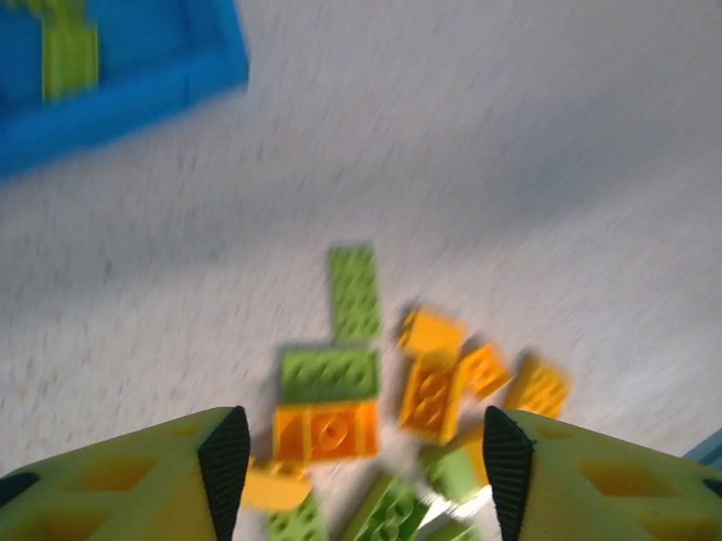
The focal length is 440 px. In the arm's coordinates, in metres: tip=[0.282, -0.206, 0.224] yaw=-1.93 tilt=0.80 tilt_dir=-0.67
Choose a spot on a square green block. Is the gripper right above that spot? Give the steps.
Square green block: pixel (332, 374)
Where the gripper would land: (279, 409)
Offset right in the picture ≈ 0.035 m
Offset up in the picture ≈ 0.022 m
Picture right, in the arm's axes = (cos(yaw), sin(yaw)) = (cos(-1.93), sin(-1.93)) = (-0.352, -0.936)
Picture up, in the arm's axes = (-sin(yaw), cos(yaw)) = (0.936, -0.352)
Move = offset right * picture right + offset up * picture up = 0.035 * (-0.352, -0.936) + 0.022 * (0.936, -0.352) = (0.008, -0.041) m
Target = tip + move = (0.282, -0.206) + (0.008, -0.041) = (0.290, -0.247) m
Length of the move = sqrt(0.008^2 + (-0.041)^2) = 0.042 m
Lined up (within 0.02 m)? 0.042 >= 0.02, so no
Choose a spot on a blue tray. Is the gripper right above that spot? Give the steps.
Blue tray: pixel (159, 38)
Where the gripper would land: (279, 409)
Offset right in the picture ≈ -0.099 m
Offset up in the picture ≈ 0.255 m
Picture right, in the arm's axes = (cos(yaw), sin(yaw)) = (cos(-1.93), sin(-1.93)) = (-0.352, -0.936)
Picture up, in the arm's axes = (-sin(yaw), cos(yaw)) = (0.936, -0.352)
Move = offset right * picture right + offset up * picture up = -0.099 * (-0.352, -0.936) + 0.255 * (0.936, -0.352) = (0.274, 0.003) m
Target = tip + move = (0.282, -0.206) + (0.274, 0.003) = (0.556, -0.203) m
Length of the move = sqrt(0.274^2 + 0.003^2) = 0.274 m
Lined up (within 0.02 m)? 0.274 >= 0.02, so no
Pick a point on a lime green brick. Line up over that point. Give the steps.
Lime green brick: pixel (71, 68)
Where the gripper would land: (279, 409)
Offset right in the picture ≈ -0.146 m
Offset up in the picture ≈ 0.212 m
Picture right, in the arm's axes = (cos(yaw), sin(yaw)) = (cos(-1.93), sin(-1.93)) = (-0.352, -0.936)
Picture up, in the arm's axes = (-sin(yaw), cos(yaw)) = (0.936, -0.352)
Move = offset right * picture right + offset up * picture up = -0.146 * (-0.352, -0.936) + 0.212 * (0.936, -0.352) = (0.250, 0.062) m
Target = tip + move = (0.282, -0.206) + (0.250, 0.062) = (0.532, -0.144) m
Length of the move = sqrt(0.250^2 + 0.062^2) = 0.258 m
Lined up before the move (within 0.02 m)? 0.258 >= 0.02, so no
